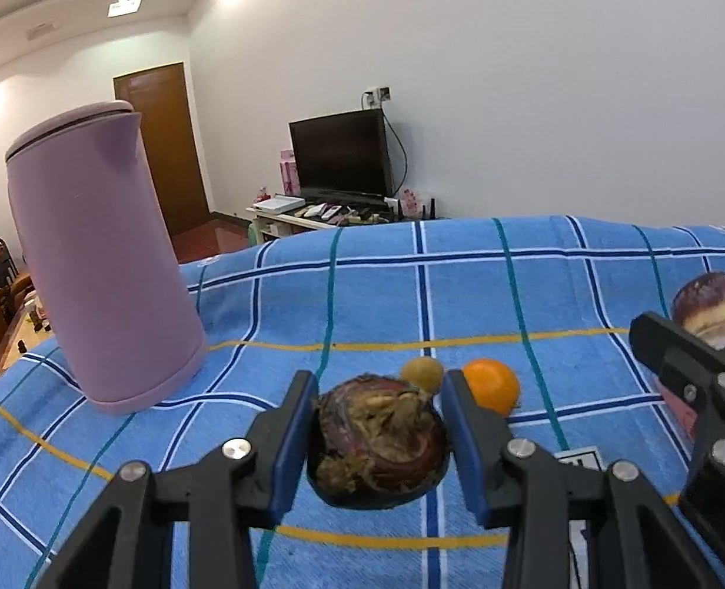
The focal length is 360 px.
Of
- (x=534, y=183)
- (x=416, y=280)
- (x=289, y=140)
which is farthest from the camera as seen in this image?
(x=289, y=140)

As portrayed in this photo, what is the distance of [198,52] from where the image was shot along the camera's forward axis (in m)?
3.07

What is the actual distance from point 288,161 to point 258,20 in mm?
1261

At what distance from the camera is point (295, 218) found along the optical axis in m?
1.97

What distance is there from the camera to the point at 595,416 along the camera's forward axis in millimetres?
182

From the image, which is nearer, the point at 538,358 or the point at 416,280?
the point at 538,358

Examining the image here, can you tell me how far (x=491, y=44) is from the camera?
3.624ft

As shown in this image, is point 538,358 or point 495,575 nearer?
point 495,575

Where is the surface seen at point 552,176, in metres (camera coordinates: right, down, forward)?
(0.721, -0.450, 1.185)

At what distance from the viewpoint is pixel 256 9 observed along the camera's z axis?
2.05 metres

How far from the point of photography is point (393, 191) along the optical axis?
1.80m

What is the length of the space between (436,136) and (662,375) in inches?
64.28

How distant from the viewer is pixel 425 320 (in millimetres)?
287

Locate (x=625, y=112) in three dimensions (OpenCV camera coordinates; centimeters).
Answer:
(88.1, -61.9, 85.8)

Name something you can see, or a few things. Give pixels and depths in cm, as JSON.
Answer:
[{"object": "dark round fruit", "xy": [378, 438], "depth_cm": 9.3}]

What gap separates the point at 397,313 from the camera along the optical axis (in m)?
0.29

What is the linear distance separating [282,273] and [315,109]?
207.1 centimetres

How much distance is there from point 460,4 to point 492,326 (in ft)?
4.97
